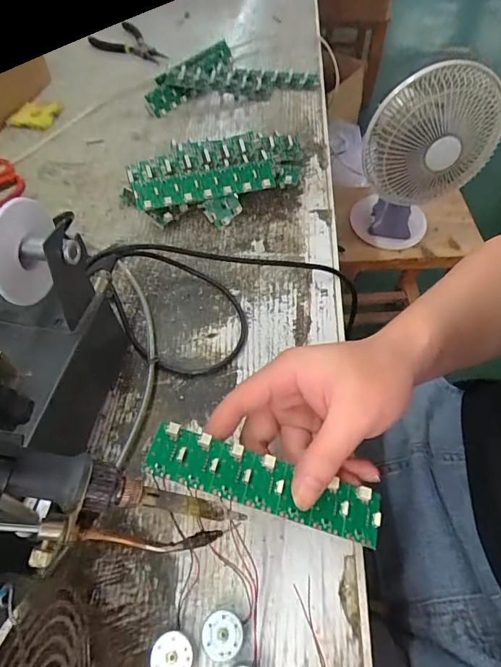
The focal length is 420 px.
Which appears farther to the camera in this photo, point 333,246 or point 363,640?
point 333,246

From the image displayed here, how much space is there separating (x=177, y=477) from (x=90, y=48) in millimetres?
687

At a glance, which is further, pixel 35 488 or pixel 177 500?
pixel 177 500

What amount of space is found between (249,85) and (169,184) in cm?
23.9

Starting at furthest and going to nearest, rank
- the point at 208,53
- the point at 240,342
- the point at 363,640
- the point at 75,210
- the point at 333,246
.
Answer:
the point at 208,53 → the point at 75,210 → the point at 333,246 → the point at 240,342 → the point at 363,640

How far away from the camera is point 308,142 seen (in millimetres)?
492

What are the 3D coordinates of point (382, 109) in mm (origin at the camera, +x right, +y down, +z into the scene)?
(190, -322, 607)

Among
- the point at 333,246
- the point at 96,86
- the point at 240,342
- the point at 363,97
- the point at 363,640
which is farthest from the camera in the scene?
the point at 363,97

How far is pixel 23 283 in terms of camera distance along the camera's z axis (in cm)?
26.1

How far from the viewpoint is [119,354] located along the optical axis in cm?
34.5

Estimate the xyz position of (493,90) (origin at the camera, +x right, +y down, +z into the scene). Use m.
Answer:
(0.347, -0.347, 0.604)

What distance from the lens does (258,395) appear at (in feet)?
0.843

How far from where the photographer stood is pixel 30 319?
28.6 cm

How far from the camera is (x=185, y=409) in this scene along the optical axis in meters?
0.325

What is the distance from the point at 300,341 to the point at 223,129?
32.3cm

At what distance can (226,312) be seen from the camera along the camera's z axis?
37.0 cm

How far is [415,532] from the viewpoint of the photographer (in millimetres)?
363

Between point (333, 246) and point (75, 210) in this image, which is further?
point (75, 210)

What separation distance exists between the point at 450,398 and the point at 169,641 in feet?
1.180

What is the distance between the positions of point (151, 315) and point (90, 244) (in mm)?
118

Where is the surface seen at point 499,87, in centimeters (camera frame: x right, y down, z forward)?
(35.8, -35.3, 60.5)

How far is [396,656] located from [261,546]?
0.174m

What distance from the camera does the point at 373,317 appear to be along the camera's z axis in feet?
3.442
